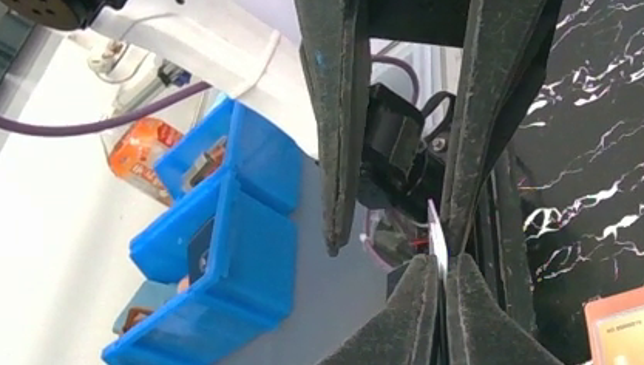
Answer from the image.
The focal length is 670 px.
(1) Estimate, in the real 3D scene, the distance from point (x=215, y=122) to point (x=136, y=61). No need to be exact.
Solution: 65 centimeters.
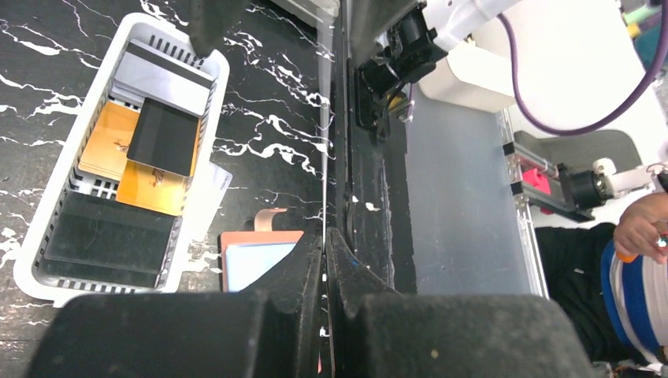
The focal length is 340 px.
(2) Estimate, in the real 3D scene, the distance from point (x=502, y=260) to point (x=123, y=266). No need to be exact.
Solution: 68 centimeters.
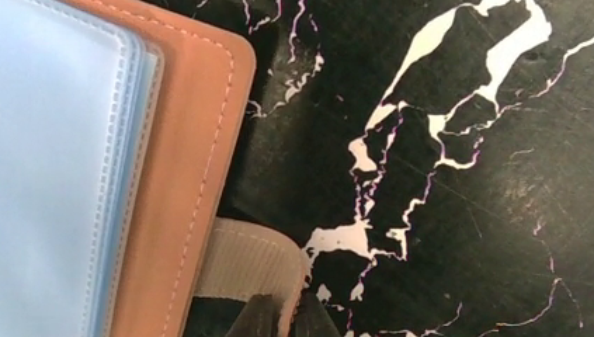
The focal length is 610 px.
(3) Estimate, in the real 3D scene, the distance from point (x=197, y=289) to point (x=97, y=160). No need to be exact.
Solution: 4 centimeters.
